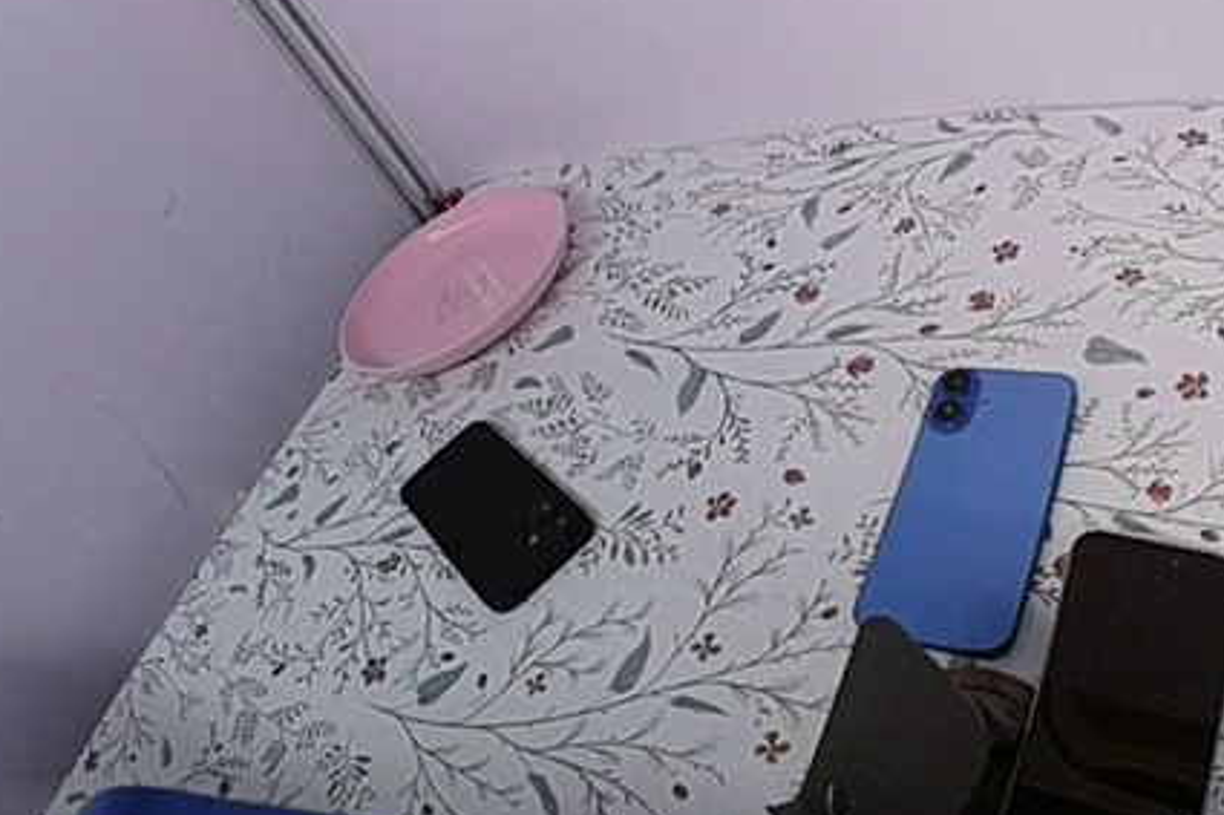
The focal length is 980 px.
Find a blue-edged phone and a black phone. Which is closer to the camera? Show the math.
Blue-edged phone: pixel (966, 522), depth: about 38.5 cm
Black phone: pixel (505, 525), depth: about 54.1 cm
Depths: 38.5 < 54.1
Closer to the camera: blue-edged phone
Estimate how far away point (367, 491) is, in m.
0.646
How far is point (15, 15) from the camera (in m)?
0.611
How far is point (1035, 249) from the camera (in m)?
0.461
